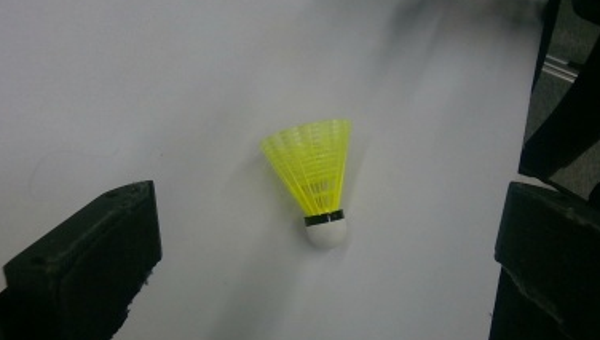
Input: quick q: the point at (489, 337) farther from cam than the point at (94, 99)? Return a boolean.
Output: False
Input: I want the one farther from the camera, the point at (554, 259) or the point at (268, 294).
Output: The point at (268, 294).
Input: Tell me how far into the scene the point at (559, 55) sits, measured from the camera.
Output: ~121.8 centimetres.
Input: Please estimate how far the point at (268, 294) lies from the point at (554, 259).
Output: ~18.4 centimetres.
